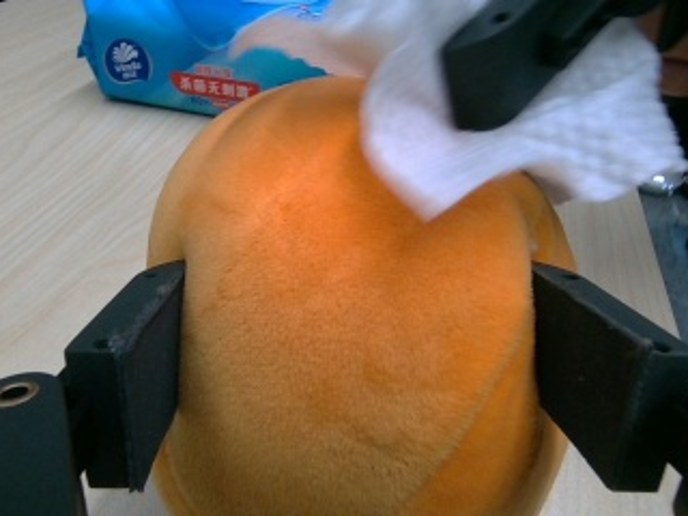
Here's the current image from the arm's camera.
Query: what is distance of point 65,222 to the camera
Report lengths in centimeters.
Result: Looks like 23.0 cm.
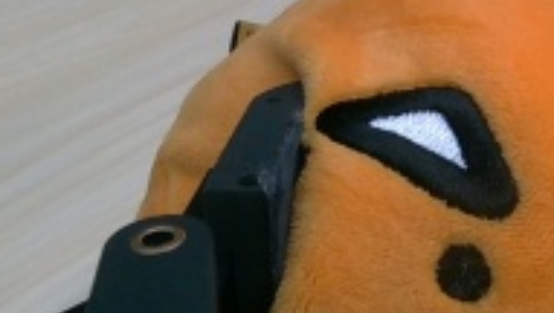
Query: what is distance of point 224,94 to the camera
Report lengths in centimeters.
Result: Looks like 11.2 cm.
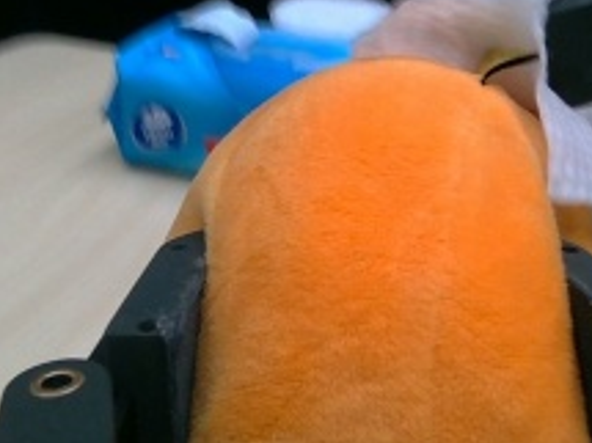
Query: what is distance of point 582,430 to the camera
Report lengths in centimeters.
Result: Looks like 7.1 cm.
